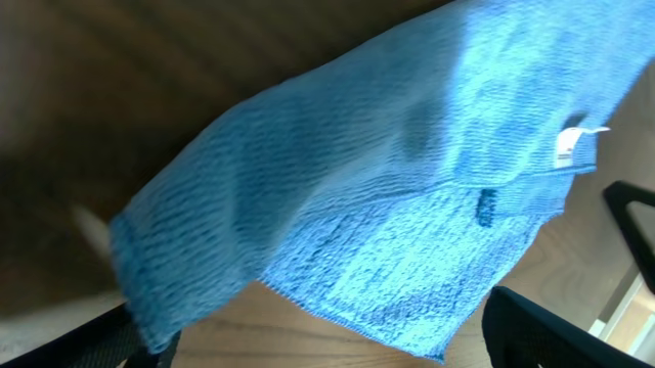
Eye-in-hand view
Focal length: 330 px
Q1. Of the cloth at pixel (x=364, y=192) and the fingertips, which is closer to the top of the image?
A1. the cloth at pixel (x=364, y=192)

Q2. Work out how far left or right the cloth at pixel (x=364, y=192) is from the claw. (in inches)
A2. 0.5 inches to the right

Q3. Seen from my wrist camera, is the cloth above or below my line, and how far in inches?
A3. 0.6 inches up

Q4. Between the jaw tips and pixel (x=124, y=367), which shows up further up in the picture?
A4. the jaw tips

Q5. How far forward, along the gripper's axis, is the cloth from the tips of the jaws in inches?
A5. 1.5 inches

